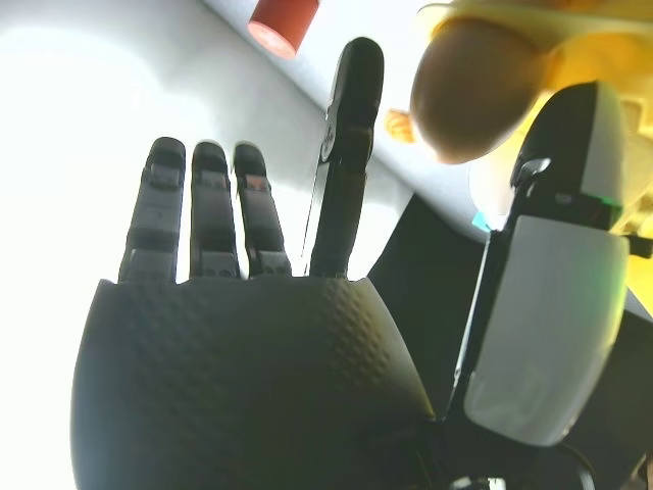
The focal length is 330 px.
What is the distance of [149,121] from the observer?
32.0 centimetres

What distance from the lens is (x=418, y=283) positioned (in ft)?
2.34

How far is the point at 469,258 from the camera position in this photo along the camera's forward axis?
0.76 m

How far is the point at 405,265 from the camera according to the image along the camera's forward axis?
2.245ft

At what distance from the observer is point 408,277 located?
69.6 cm

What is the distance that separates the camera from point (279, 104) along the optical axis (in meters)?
0.38

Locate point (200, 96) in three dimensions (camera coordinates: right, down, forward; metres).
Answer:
(-0.136, -0.167, 0.336)

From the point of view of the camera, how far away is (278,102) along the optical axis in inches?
14.94

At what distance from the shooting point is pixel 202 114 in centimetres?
34.1

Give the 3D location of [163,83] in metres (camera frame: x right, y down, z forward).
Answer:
(-0.167, -0.173, 0.318)

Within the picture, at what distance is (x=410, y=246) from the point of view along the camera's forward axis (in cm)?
67.4
